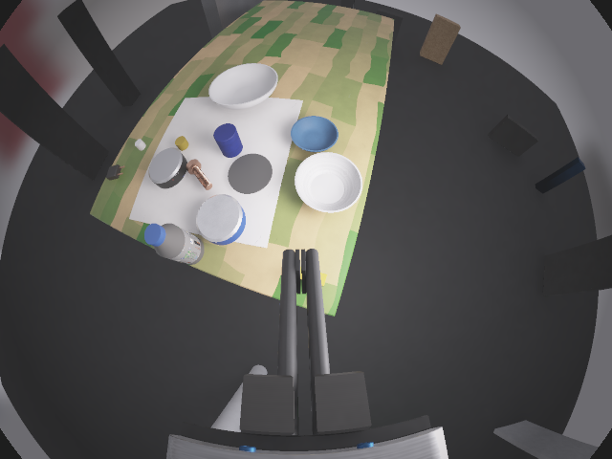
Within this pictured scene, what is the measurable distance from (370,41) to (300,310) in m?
1.285

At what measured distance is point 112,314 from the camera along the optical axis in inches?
44.82

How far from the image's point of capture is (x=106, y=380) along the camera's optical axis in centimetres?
98.6

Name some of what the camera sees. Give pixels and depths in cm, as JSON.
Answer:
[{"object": "coaster", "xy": [250, 173], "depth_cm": 41.3}, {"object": "bottle", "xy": [174, 243], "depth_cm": 28.6}, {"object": "bolt", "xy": [195, 168], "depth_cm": 39.5}, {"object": "cylinder", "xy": [228, 140], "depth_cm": 37.3}, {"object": "can", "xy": [221, 219], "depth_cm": 35.6}, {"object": "bowl", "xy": [328, 182], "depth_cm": 41.3}]

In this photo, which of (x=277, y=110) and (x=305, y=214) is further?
(x=277, y=110)

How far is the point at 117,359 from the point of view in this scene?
1049 mm

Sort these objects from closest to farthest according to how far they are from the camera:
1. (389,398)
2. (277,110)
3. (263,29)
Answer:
(277,110)
(263,29)
(389,398)

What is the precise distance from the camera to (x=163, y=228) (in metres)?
0.278

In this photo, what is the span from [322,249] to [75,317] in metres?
2.224

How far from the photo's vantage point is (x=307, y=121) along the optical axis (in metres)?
0.433

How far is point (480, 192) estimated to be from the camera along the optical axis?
1418 mm

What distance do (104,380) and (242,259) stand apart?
6.373 feet

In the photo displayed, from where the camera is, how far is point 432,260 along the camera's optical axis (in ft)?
4.193

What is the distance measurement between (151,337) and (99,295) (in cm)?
59.5

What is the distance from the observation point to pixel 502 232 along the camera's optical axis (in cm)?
133.4

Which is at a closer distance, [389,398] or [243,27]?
[243,27]

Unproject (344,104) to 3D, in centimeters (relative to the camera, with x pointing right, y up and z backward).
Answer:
(9.1, 29.3, -47.3)

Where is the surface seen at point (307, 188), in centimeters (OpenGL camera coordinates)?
(0.3, 7.3, -40.4)
